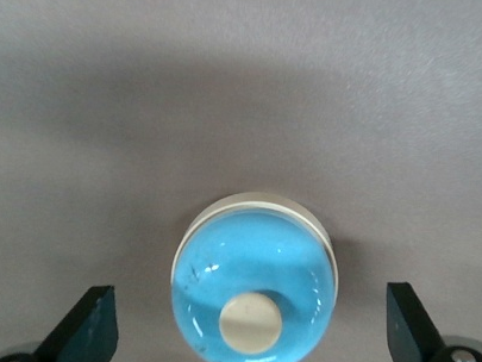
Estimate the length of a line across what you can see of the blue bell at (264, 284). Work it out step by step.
Actual size ~ 5.5 cm
Opposite edges: (171, 284), (337, 284)
Size in the image = 337 - 171 = 166 px
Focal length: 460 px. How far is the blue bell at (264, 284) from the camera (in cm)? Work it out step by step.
Depth = focal length * actual size / size in the image = 460 * 5.5 / 166 = 15.2 cm
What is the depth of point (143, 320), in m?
0.18
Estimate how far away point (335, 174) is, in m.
0.18
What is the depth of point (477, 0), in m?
0.17
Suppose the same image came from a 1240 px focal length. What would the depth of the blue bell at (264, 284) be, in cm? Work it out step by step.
Depth = focal length * actual size / size in the image = 1240 * 5.5 / 166 = 41.1 cm
